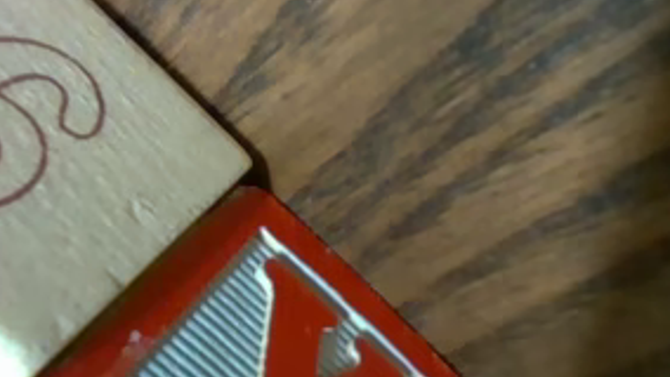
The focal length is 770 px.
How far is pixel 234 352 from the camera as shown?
63mm

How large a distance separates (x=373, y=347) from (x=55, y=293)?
0.092 feet

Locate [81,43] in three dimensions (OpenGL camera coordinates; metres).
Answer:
(-0.020, 0.012, -0.066)

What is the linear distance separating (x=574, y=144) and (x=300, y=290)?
2.7 cm

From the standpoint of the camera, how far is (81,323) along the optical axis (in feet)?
0.185

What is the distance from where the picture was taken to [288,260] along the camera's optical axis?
0.227 feet

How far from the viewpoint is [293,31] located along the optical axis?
62mm

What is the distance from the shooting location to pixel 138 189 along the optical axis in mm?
63

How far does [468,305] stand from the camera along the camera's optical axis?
2.71 inches

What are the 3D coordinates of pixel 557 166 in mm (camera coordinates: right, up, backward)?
(17, 2, -57)

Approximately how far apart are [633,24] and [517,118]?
0.036 ft

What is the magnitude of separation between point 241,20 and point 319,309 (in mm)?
25

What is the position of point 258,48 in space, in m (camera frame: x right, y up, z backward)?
(-0.006, 0.011, -0.065)

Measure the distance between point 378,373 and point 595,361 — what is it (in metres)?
0.020

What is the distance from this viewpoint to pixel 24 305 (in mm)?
55

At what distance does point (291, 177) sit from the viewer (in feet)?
0.233

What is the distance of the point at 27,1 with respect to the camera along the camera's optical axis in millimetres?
65
